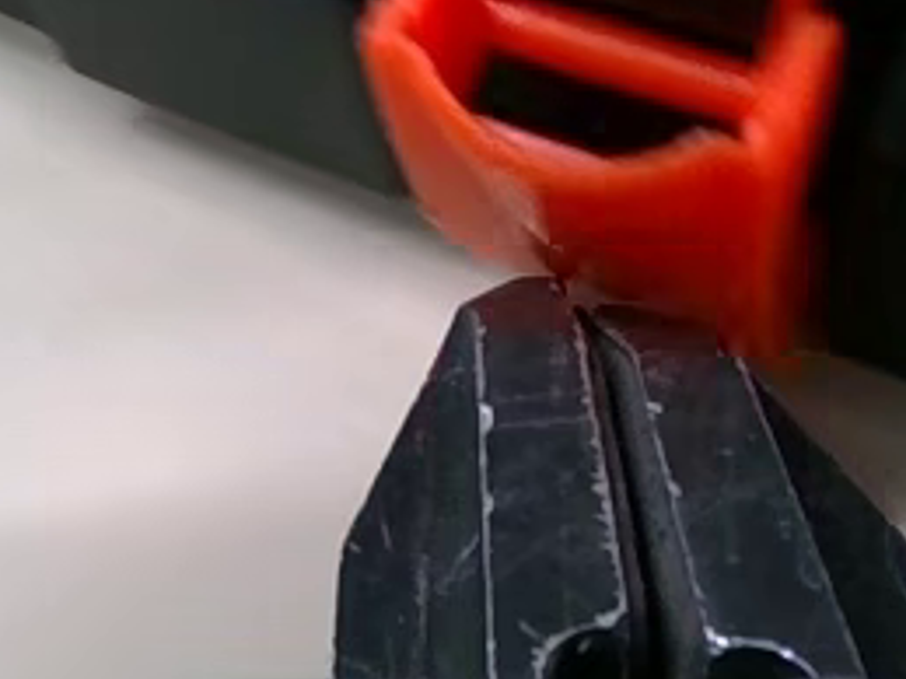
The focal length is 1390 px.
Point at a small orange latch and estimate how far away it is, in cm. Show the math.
Position in the image: (659, 204)
Edges: (366, 30), (821, 143)
Span in pixels = sqrt((821 - 366)**2 + (143 - 30)**2) = 469 px
Real span ~ 2.7 cm
Distance from the camera = focal length * real span / span in pixels = 1390 * 2.7 / 469 = 8.0 cm
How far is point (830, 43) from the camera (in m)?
0.077
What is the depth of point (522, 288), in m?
0.091
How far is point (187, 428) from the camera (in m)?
0.106
